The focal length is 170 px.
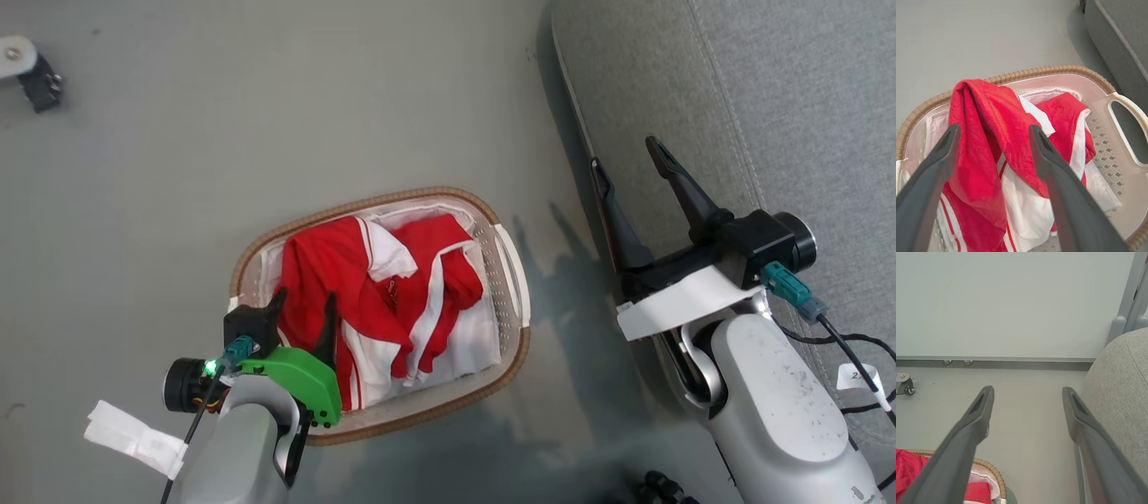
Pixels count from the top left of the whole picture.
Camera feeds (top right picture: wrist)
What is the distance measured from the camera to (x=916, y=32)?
33.2 centimetres

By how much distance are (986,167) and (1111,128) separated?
0.20m

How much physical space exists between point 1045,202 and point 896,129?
278 mm

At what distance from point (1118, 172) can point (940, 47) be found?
15.89 inches

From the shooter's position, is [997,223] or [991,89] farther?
[997,223]

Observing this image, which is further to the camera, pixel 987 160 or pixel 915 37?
pixel 915 37

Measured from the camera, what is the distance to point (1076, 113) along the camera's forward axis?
240 mm

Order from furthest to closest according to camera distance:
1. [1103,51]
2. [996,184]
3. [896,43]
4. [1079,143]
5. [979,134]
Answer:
[1103,51] → [896,43] → [1079,143] → [996,184] → [979,134]

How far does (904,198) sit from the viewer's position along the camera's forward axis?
57 mm

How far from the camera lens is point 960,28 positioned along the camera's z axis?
37.1cm

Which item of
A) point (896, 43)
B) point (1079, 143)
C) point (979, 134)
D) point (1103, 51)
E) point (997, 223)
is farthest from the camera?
point (1103, 51)

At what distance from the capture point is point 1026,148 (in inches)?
6.07

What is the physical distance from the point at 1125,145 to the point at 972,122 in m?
0.22

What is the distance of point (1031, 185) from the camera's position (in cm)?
16.7

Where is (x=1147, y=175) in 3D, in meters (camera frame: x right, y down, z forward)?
(0.161, 0.064, 0.248)

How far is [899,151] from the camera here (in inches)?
5.83

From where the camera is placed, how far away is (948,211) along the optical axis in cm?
19.6

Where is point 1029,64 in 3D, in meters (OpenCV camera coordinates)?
(0.018, -0.147, 0.409)

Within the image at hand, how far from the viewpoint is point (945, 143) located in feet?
0.28

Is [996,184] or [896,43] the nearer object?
[996,184]

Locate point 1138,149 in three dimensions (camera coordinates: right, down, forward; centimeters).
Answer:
(27.0, 5.3, 44.7)

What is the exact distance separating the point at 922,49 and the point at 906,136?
264 millimetres

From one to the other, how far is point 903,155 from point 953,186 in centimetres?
6.1
